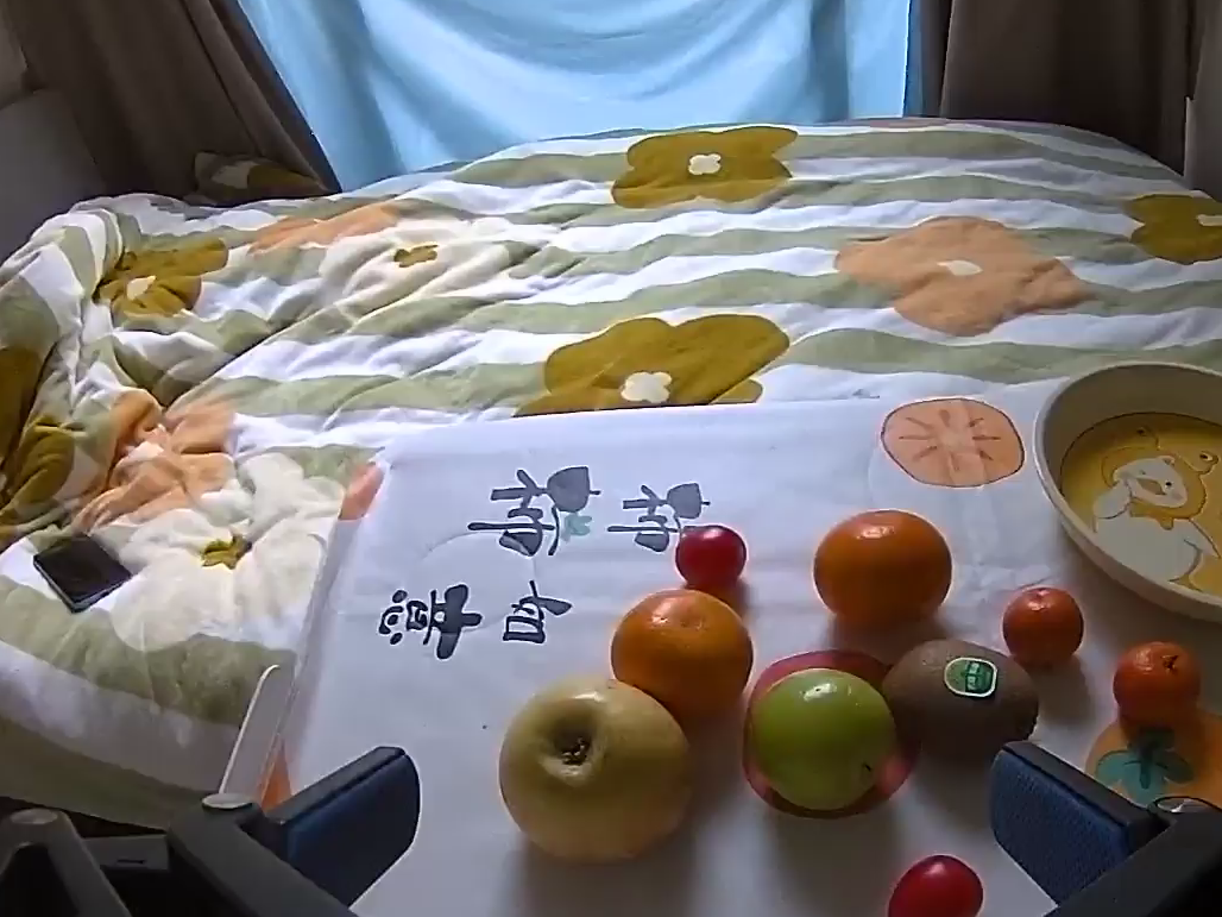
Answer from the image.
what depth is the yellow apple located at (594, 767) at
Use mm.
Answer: 299 mm
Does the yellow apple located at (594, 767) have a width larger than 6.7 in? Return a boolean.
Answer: false
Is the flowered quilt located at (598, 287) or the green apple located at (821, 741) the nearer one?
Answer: the green apple
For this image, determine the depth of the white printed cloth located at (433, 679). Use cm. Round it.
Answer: 40 cm
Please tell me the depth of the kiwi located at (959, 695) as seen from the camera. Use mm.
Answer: 330 mm
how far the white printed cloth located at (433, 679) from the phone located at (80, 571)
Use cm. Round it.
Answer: 63 cm
